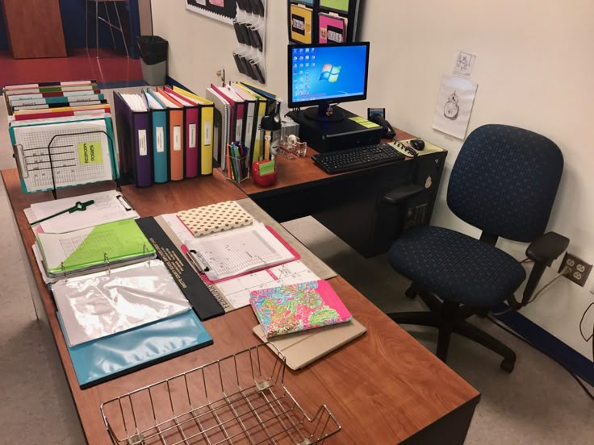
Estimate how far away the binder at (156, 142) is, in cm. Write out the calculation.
Opposite edges: (149, 89), (160, 183)
Physical span ≈ 36.7 cm
Span in the image = √((160 - 149)² + (183 - 89)²) = 95 px
Focal length ≈ 470 px
Depth = focal length × physical span / span in the image = 470 × 36.7 / 95 = 181.6 cm
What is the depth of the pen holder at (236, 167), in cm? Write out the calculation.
Opposite edges: (237, 156), (237, 183)
Physical span ≈ 11.0 cm
Span in the image = 183 - 156 = 27 px
Depth = focal length × physical span / span in the image = 470 × 11.0 / 27 = 191.5 cm
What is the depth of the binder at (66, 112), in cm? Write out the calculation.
Opposite edges: (12, 116), (110, 107)
Physical span ≈ 35.7 cm
Span in the image = √((110 - 12)² + (116 - 107)²) = 98 px
Depth = focal length × physical span / span in the image = 470 × 35.7 / 98 = 171.2 cm
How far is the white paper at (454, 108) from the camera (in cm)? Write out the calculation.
Opposite edges: (461, 77), (447, 135)
Physical span ≈ 30.6 cm
Span in the image = √((461 - 447)² + (135 - 77)²) = 60 px
Depth = focal length × physical span / span in the image = 470 × 30.6 / 60 = 239.7 cm
